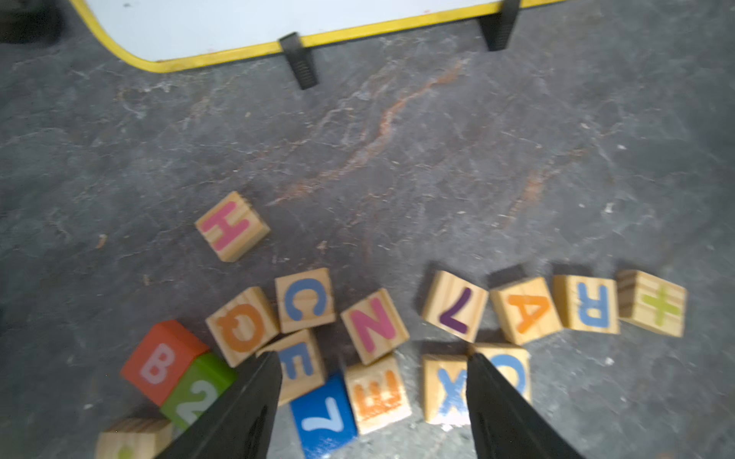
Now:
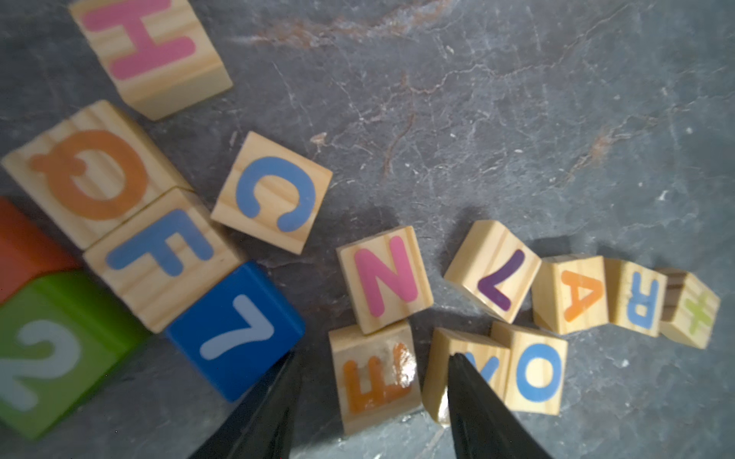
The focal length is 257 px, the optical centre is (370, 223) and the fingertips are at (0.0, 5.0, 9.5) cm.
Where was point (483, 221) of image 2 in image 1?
[439, 271]
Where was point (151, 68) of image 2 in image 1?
[231, 240]
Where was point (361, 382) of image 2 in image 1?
[366, 398]
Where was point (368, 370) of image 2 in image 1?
[370, 390]
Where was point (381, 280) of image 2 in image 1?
[370, 328]
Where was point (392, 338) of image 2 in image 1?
[384, 366]
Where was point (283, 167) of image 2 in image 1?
[304, 283]
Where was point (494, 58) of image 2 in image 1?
[428, 156]
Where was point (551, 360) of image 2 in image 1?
[513, 366]
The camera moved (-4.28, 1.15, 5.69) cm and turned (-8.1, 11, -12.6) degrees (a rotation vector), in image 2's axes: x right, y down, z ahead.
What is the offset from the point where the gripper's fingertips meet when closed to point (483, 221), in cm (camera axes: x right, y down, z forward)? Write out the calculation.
In image 1: (439, 271)
Lens distortion: small
Without the rotation = (439, 271) rotated by (8.1, -11, 12.6) degrees = (380, 241)
Parallax in x = 380 - 483 = -103 px
Pixels from centre = 380 - 370 = 10 px
Depth = (focal length * move right - pixels from centre * move ahead) / parallax = (257 * (-4.28) - 10 * 5.69) / (-103) = (-1099.96 - 56.9) / (-103) = -1156.86 / (-103) = 11.2 cm
Right of the camera = (x - centre x) * depth / focal length = (483 - 370) * 11.2 / 257 = 4.9 cm
Down from the camera = (y - centre y) * depth / focal length = (221 - 223) * 11.2 / 257 = -0.1 cm
From the fingertips = (right, down, depth) - fingertips = (4.9, -0.1, 11.2) - (0.0, 5.0, 9.5) = (4.9, -5.1, 1.7) cm
Between the fingers? no
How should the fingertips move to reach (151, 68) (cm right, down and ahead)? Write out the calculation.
In image 1: (231, 240)
Lens distortion: small, but non-square pixels can throw off triangulation
Depth by eye ≈ 7.7 cm
Right of the camera ≈ -6.6 cm
Down from the camera ≈ -4.4 cm
From the fingertips = (right, down, depth) - fingertips = (-6.6, -4.4, 7.7) - (0.0, 5.0, 9.5) = (-6.6, -9.4, -1.8) cm
Between the fingers? no
